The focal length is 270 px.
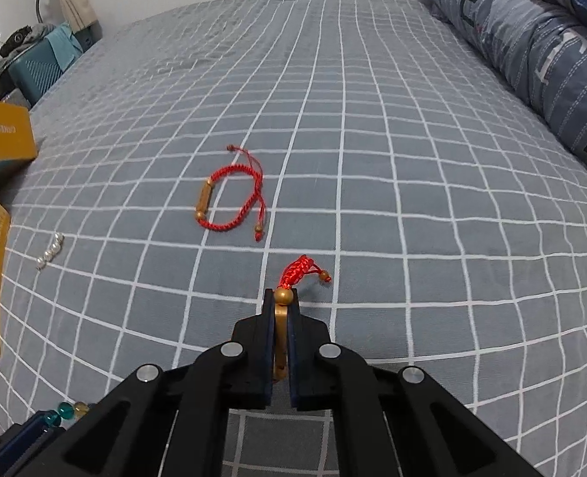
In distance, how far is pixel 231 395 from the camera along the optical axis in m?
0.065

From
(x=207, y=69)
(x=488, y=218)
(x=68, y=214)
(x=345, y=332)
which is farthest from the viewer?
(x=207, y=69)

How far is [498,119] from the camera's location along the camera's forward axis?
283 millimetres

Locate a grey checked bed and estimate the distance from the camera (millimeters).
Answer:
(363, 165), 229 millimeters

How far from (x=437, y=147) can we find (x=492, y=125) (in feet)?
0.459

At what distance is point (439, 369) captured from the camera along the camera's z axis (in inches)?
5.32

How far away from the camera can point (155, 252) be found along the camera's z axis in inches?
7.49

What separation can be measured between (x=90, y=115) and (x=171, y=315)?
0.486 m

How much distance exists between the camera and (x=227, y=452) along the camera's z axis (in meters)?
0.117

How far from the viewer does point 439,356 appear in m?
0.140

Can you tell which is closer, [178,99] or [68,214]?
[68,214]

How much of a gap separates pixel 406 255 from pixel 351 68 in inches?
14.06

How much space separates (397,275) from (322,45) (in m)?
0.515

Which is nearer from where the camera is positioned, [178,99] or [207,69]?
[178,99]

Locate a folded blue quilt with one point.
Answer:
(537, 49)

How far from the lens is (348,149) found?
243 millimetres

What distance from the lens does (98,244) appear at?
0.198m

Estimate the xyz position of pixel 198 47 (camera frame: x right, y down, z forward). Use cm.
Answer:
(-23.1, -47.4, 51.0)

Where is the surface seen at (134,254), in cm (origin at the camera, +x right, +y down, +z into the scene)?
(-13.0, 1.4, 19.1)
